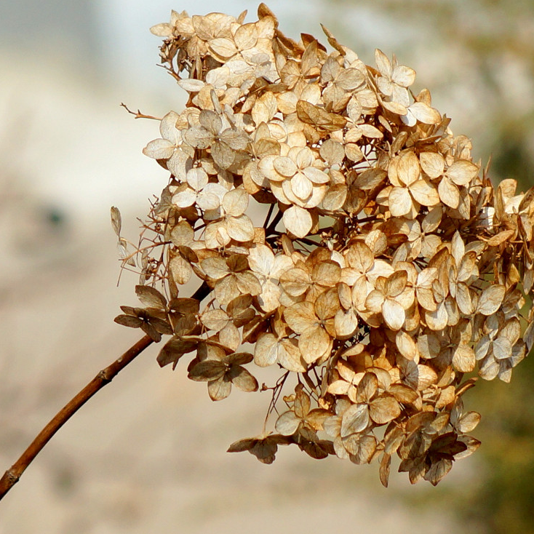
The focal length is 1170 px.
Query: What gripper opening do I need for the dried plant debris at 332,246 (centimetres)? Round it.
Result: around 12 cm
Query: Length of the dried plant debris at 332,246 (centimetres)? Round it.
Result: around 17 cm
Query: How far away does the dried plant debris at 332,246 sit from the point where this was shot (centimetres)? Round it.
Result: around 37 cm
